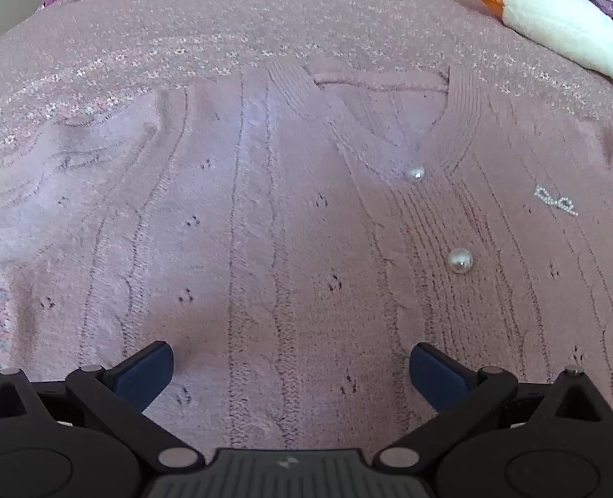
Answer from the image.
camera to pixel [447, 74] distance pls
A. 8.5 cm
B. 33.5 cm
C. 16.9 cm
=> B
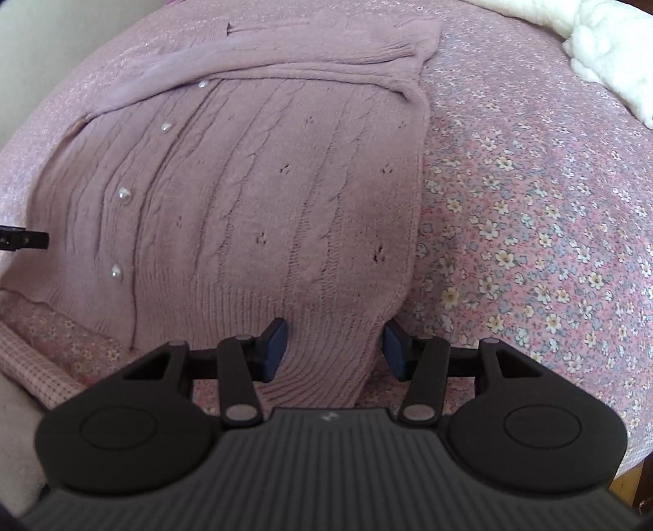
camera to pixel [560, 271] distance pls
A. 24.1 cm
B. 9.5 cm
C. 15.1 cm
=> C
